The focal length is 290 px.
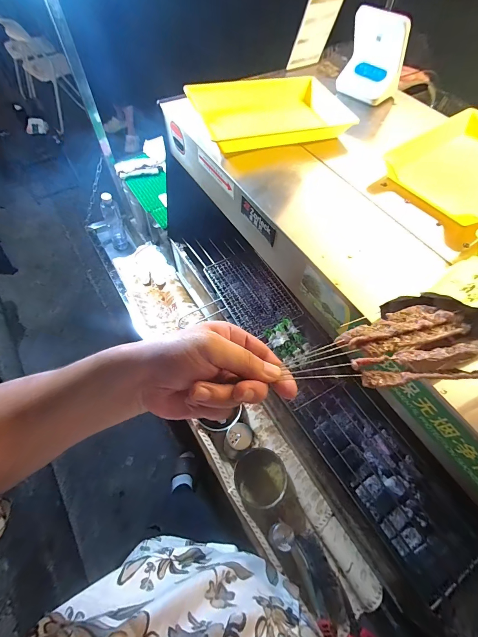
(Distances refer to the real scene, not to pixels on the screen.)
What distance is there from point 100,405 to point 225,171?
45.3 cm

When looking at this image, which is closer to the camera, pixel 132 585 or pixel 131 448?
pixel 132 585

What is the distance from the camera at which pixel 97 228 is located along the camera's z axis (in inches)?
45.07

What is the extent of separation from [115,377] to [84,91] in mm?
1063

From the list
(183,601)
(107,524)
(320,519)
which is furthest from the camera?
(107,524)

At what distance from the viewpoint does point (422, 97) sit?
1.123 metres

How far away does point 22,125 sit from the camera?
6.245ft

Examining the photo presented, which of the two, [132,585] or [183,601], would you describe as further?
[132,585]

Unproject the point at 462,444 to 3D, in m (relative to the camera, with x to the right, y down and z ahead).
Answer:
(0.261, 0.148, 0.337)

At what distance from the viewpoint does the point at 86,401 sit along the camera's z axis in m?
0.233

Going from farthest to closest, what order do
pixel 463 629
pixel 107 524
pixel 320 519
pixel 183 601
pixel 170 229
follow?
pixel 107 524
pixel 170 229
pixel 320 519
pixel 463 629
pixel 183 601

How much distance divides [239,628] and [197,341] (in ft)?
0.966

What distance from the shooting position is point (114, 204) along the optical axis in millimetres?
1022

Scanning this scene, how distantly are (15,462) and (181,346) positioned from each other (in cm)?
17.0

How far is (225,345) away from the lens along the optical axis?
220 mm

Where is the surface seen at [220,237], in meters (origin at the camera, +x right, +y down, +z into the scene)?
(-0.060, -0.260, 0.926)

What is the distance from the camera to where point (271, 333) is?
0.742 meters

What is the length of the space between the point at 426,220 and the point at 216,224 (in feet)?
1.923

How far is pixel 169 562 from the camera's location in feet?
1.315

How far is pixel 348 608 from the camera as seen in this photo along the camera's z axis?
2.168 feet

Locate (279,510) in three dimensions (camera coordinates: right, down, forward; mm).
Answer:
(102, 489, 733)

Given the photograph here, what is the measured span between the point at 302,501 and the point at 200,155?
829mm

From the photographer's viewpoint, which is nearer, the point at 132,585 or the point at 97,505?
the point at 132,585
